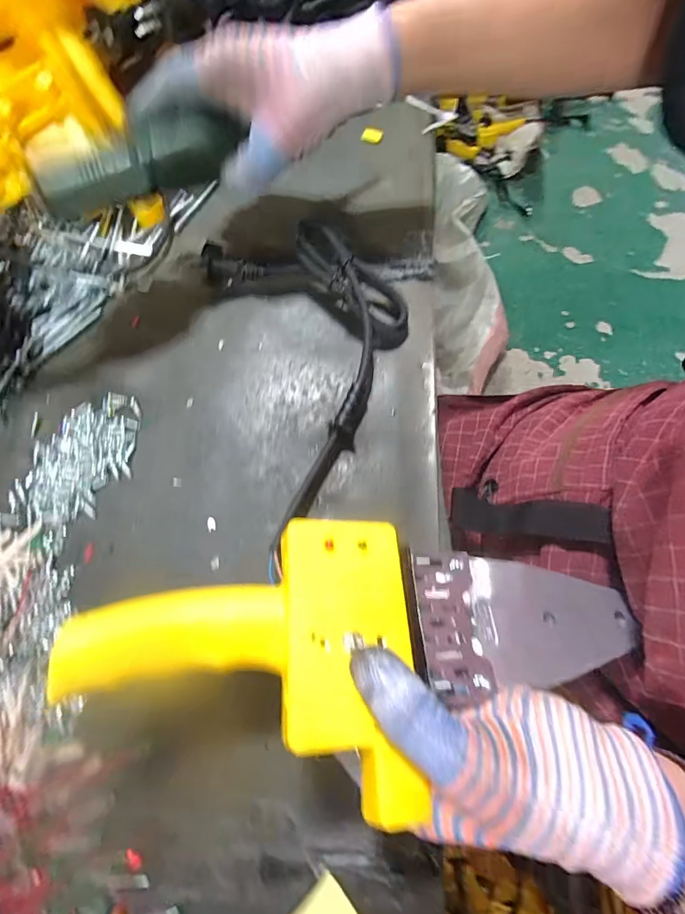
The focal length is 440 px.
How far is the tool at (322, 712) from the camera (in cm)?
21.7
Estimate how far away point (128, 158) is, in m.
0.258
